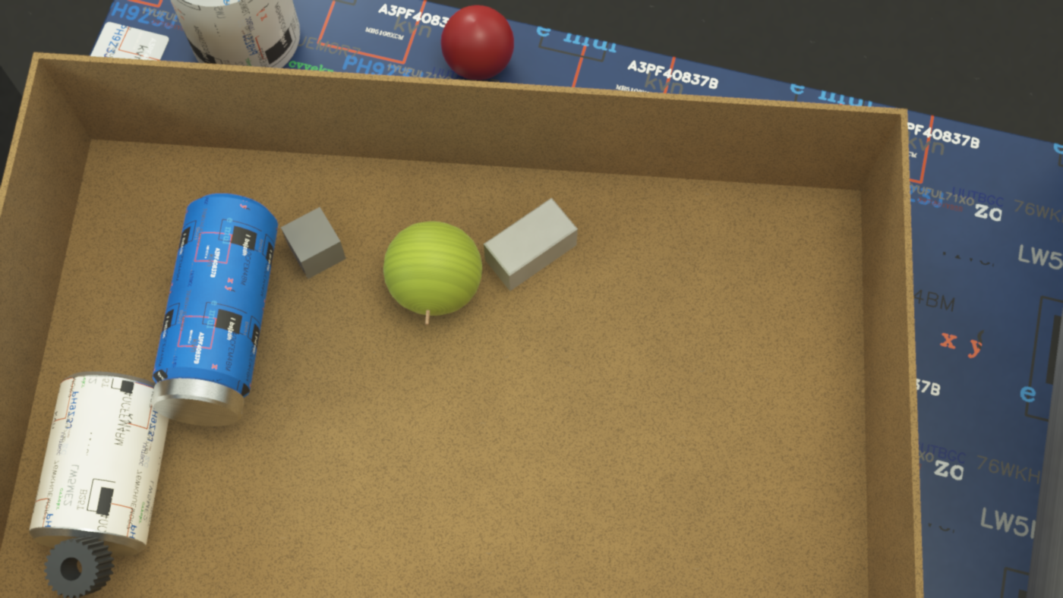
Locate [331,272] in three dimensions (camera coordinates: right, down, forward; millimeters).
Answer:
(-148, -20, 983)

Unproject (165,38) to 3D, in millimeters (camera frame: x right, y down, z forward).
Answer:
(-292, -208, 1059)

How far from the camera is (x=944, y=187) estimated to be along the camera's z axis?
1.012 m

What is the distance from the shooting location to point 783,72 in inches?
79.99

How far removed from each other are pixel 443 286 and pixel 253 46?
24.8 cm

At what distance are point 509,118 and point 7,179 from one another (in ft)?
1.119

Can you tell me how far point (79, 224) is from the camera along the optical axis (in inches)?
39.24

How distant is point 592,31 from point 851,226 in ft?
3.710

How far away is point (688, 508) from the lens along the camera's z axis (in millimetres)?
918

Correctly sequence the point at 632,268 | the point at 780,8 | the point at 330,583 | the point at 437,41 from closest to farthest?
the point at 330,583 < the point at 632,268 < the point at 437,41 < the point at 780,8

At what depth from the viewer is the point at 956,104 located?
201.1 cm

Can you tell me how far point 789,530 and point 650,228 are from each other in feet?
0.802

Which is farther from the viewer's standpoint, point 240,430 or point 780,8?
point 780,8

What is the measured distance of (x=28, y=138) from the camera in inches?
35.67

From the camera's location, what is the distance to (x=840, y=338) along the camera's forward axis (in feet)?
3.161

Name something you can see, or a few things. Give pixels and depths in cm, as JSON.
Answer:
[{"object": "block", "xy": [530, 243], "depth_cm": 95.7}, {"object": "ball", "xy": [477, 42], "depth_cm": 99.7}]

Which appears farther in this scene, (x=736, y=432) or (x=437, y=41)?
(x=437, y=41)

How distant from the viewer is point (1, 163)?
4.857ft
